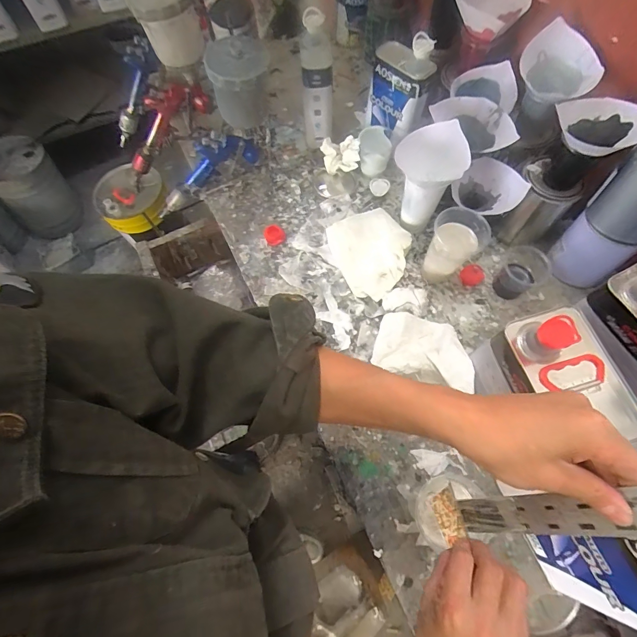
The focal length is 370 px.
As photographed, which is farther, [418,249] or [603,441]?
[418,249]

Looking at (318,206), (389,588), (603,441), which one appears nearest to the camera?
(603,441)

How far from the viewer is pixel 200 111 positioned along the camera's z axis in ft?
2.714

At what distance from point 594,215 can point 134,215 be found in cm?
140.2

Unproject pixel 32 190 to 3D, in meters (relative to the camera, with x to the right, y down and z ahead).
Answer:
(-1.206, -0.541, 1.541)

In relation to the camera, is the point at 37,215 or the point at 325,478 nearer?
the point at 325,478

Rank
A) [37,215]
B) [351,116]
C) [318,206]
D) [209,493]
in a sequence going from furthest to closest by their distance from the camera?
[37,215] > [351,116] > [318,206] > [209,493]

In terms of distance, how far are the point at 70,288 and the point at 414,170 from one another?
1.779 ft

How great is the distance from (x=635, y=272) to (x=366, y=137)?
539 millimetres

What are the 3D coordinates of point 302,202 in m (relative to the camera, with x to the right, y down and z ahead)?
(-0.034, -0.247, 0.782)

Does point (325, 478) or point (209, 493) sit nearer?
point (209, 493)

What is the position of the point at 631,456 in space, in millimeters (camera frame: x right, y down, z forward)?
(197, 87, 230)

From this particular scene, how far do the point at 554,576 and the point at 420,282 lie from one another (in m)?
0.482

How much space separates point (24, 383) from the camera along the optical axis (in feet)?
0.619

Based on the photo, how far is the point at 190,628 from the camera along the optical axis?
22.3 centimetres

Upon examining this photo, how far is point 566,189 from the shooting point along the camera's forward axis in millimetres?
611

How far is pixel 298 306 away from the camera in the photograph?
12.09 inches

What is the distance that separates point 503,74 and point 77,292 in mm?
793

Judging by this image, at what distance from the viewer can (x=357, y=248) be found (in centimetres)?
71.3

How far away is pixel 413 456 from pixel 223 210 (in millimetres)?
616

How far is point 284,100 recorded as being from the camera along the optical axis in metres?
0.948

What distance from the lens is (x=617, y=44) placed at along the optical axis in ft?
1.794

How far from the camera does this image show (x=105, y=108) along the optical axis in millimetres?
1671
